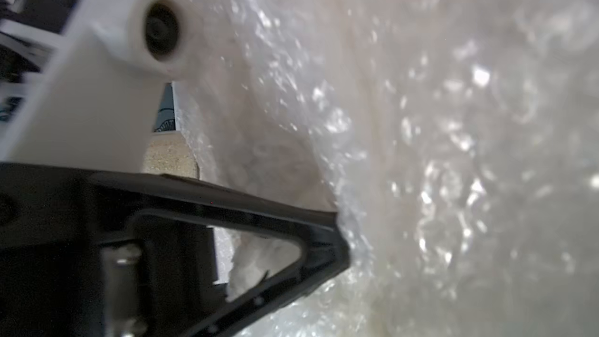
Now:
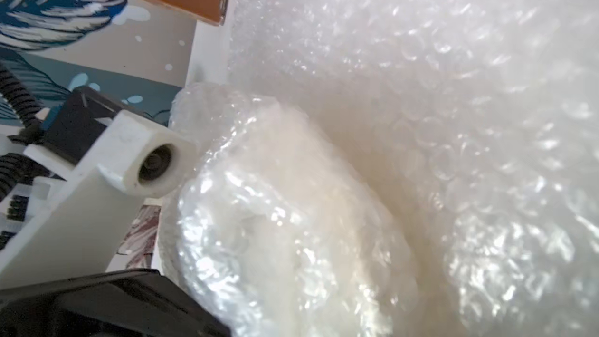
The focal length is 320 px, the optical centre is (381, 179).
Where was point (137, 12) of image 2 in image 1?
hidden
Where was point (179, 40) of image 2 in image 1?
hidden
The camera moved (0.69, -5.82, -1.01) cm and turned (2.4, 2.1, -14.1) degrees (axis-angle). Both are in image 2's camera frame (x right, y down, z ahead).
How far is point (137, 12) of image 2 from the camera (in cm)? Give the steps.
Match in image 1: hidden, so can't triangulate
Depth by eye ~ 40.0 cm
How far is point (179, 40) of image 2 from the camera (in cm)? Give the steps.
Match in image 1: hidden, so can't triangulate
Depth by eye ~ 43.6 cm
